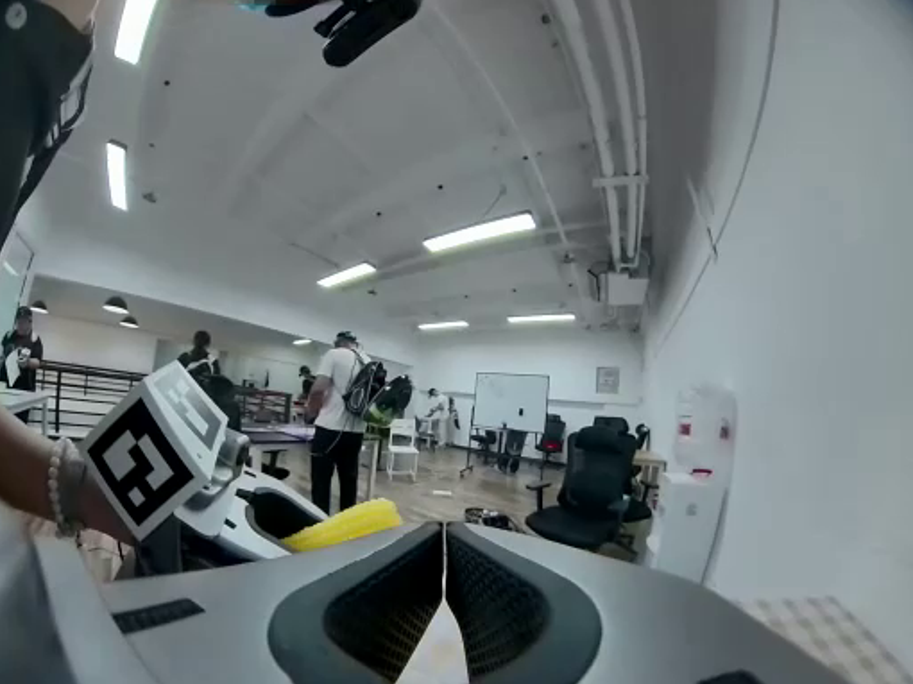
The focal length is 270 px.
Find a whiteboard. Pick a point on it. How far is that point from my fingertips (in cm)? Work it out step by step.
Where the fingertips would meet: at (437, 510), depth ≈ 10.7 cm
Whiteboard: at (511, 401), depth ≈ 414.5 cm
Forward = object depth − fingertip depth = 414.5 − 10.7 = 403.8 cm
Right of the fingertips ≈ 89.9 cm
Down from the fingertips ≈ 23.5 cm
Straight-line distance = √(forward² + right² + down²) = √(403.8² + 89.9² + 23.5²) = 414.4 cm
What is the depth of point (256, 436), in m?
1.692
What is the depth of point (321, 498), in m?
1.843
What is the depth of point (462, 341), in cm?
603.2
